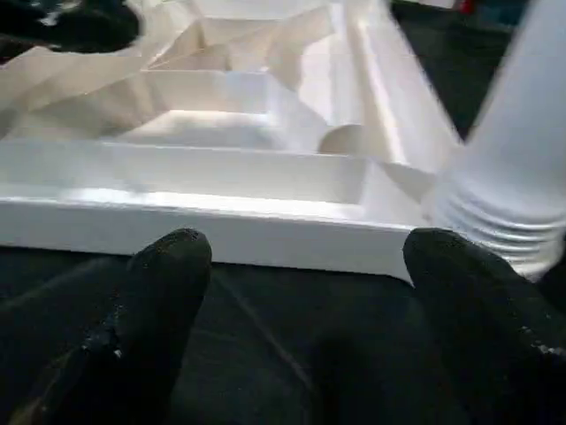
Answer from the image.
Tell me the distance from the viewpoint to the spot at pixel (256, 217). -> That's 18.1 cm.
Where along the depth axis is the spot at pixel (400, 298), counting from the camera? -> Close to 20.7 cm.
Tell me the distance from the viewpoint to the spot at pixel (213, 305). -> Roughly 20.5 cm from the viewpoint.
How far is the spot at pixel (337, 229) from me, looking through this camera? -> It's roughly 18.3 cm from the lens.
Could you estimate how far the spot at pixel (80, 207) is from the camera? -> Estimated at 19.3 cm.
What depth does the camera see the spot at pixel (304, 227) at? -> Looks like 18.3 cm.
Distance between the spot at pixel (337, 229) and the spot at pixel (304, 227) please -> Around 1.7 cm.
